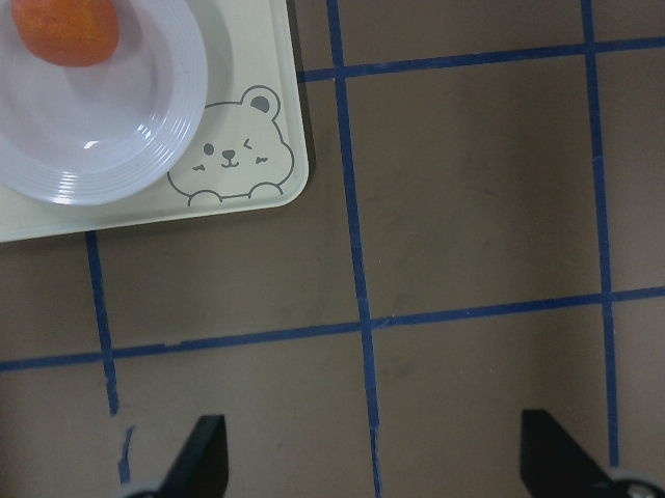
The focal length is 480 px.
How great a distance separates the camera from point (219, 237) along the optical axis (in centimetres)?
45.1

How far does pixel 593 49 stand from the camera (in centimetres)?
45.0

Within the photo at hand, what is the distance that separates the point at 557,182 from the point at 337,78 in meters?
0.230

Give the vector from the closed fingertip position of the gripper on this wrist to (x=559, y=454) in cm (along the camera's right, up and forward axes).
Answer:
(4.4, 0.6, -4.0)

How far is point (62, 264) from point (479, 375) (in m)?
0.408

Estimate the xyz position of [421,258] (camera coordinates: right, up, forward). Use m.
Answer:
(0.083, -0.009, 0.461)

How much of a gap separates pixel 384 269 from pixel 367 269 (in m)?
0.017

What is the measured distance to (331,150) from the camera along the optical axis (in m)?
0.449

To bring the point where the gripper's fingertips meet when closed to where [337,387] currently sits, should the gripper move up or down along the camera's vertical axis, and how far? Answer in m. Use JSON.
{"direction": "down", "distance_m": 0.077}

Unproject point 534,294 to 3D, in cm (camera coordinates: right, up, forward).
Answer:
(19.3, -4.4, 46.8)

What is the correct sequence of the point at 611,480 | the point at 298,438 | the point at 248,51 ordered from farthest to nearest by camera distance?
the point at 298,438 > the point at 248,51 > the point at 611,480

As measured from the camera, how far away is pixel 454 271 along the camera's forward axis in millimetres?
463

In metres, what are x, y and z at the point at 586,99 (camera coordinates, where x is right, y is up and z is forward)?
(0.237, 0.141, 0.454)

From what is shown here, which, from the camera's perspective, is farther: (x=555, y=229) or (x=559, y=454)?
(x=555, y=229)

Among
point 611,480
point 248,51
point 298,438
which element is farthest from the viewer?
point 298,438

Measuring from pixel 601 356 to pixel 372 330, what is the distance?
22.8 cm

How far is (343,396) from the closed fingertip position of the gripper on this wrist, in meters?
0.320

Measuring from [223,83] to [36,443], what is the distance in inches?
14.99

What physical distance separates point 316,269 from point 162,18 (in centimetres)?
26.4

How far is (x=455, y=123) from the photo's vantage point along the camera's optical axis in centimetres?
45.1

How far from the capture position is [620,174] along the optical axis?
46.1 centimetres

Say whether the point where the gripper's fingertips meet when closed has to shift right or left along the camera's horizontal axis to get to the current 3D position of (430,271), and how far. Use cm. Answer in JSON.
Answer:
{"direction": "right", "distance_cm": 8.0}

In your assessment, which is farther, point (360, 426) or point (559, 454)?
point (360, 426)

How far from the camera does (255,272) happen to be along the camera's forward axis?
0.455 m

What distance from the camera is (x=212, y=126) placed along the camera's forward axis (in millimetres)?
440

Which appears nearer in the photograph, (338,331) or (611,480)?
(611,480)

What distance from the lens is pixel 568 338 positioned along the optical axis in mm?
473
